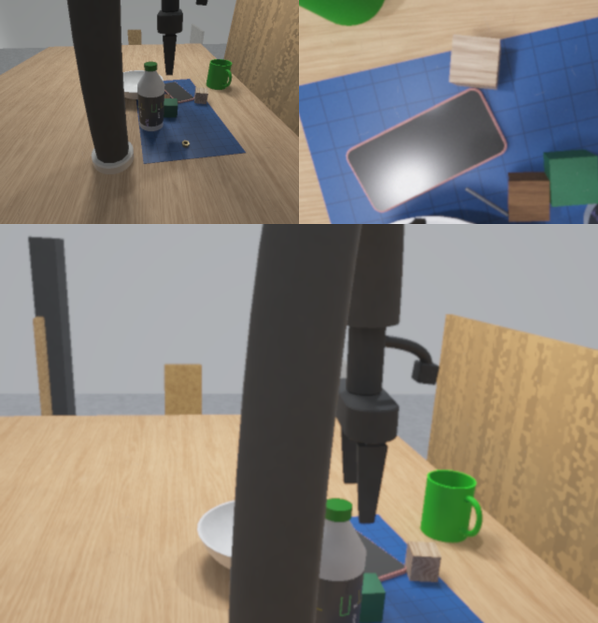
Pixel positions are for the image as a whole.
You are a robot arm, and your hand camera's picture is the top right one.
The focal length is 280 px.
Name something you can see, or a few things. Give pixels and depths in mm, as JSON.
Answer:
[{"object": "block", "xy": [528, 197], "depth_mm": 227}, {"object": "cube", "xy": [474, 62], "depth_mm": 233}, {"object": "phone", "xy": [426, 150], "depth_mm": 273}]

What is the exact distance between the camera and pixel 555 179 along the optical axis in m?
0.217

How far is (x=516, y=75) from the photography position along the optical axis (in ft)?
0.862

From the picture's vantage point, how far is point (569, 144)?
0.252m

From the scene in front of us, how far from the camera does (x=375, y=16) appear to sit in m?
0.292

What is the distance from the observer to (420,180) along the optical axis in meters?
0.275

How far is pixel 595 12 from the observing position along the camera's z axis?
24.8 cm

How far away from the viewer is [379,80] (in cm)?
29.0

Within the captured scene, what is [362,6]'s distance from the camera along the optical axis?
0.269 m
